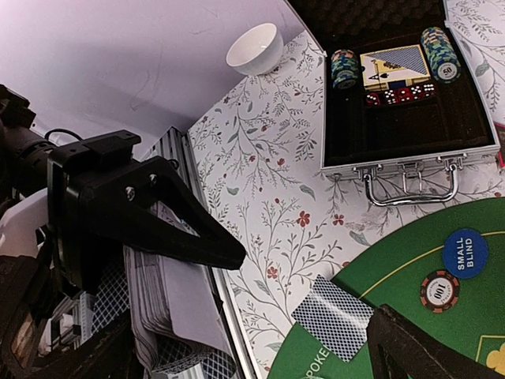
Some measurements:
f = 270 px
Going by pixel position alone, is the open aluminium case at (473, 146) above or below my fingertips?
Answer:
The open aluminium case at (473, 146) appears above the fingertips in the photo.
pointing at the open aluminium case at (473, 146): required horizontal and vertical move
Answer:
Correction is 21.4 cm to the right and 3.9 cm up.
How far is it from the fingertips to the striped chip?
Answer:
About 20.7 cm.
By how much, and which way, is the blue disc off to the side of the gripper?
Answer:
My estimate is 19.9 cm to the right.
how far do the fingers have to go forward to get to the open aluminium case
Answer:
About 13.5 cm, forward only.
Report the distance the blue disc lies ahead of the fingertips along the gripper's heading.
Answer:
About 8.7 cm, forward only.
